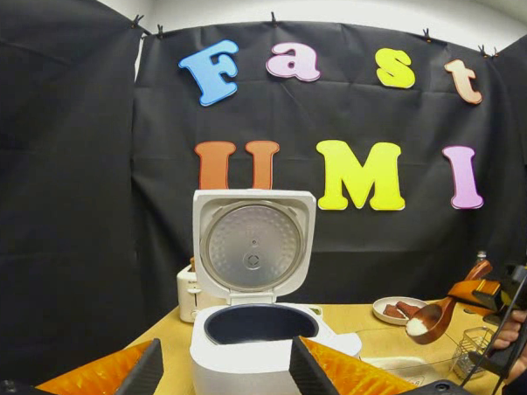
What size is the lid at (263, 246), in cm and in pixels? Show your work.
True size ≈ 21.6 cm
Endpoints: (194, 246), (311, 246)
Apparent size = 311 - 194 = 117 px
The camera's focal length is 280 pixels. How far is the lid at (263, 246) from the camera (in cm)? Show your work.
Depth = focal length * true size / apparent size = 280 * 21.6 / 117 = 51.7 cm
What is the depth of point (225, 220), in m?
0.484
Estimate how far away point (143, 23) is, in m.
1.022
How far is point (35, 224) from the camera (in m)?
0.663
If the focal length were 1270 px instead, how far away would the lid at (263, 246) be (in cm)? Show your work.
Depth = focal length * true size / apparent size = 1270 * 21.6 / 117 = 234.5 cm
